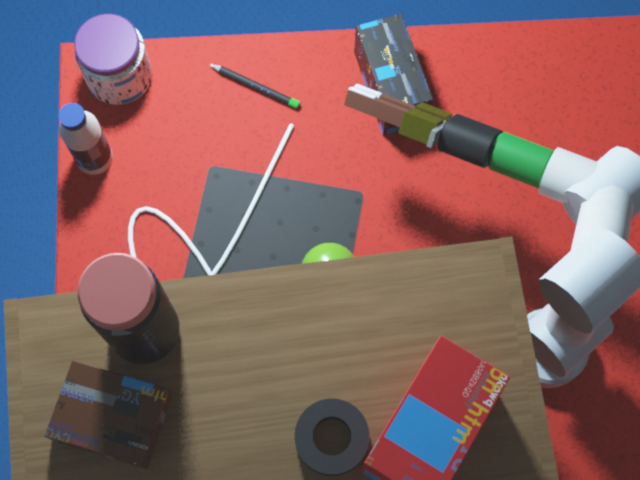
The photo places the jar at <112, 59> at a depth of 1.31 m.
Of the pair the point at <506, 259> and the point at <346, 15>, the one farther out is the point at <346, 15>.
In the real scene, the point at <506, 259> and the jar at <112, 59> are separated by 0.60 m, point to point.
Depth-wise, the point at <410, 82> exceeds the box at <437, 417> by 0.49 m.
In this image, the depth of the point at <375, 246> is roughly 1.34 m.
Looking at the point at <580, 194> and the point at <630, 61>, the camera sits closer to the point at <580, 194>.
From the viewpoint of this photo, the point at <93, 22> is 1.33 m away.
